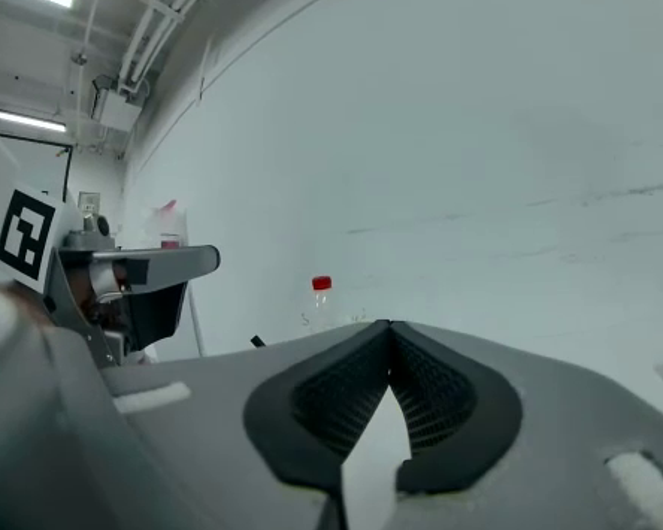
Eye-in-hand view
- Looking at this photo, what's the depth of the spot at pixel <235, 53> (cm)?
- 97.1 centimeters.
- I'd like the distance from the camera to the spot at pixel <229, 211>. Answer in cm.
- 102.3 centimeters.
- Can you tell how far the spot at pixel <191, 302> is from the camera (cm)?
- 141.0 centimeters.
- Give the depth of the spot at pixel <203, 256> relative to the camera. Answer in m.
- 0.191 meters.
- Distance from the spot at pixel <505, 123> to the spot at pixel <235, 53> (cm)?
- 149.2 centimeters.
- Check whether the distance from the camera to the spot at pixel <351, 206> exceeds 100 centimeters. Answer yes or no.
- No.
